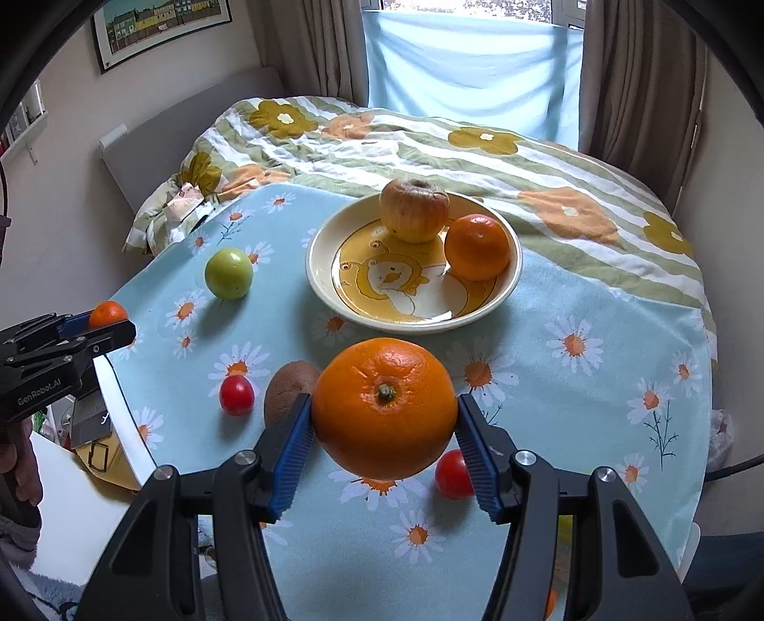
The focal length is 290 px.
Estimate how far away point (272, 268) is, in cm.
31.5
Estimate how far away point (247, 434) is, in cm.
20.7
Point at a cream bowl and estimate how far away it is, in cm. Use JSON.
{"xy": [410, 327], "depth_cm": 20.5}
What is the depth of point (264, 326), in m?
0.268
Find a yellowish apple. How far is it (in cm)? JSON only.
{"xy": [414, 210], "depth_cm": 25.2}
